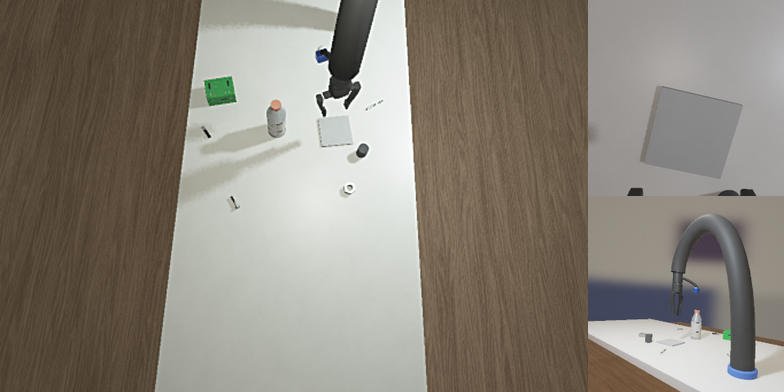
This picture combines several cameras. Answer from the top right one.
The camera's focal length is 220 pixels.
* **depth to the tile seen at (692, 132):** 10.3 inches.
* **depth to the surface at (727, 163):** 11.1 inches.
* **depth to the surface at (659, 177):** 11.0 inches.
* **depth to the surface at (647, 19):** 9.3 inches.
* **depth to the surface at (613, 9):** 9.1 inches.
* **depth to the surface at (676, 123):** 10.2 inches.
